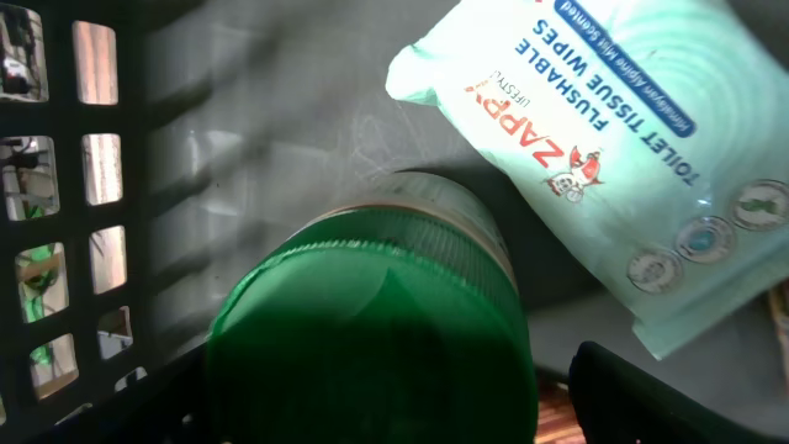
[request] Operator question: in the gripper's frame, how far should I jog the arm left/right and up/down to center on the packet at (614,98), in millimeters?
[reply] The gripper should go 60 millimeters right and 55 millimeters up.
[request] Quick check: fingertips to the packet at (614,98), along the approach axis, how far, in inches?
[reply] The packet at (614,98) is 1.6 inches ahead.
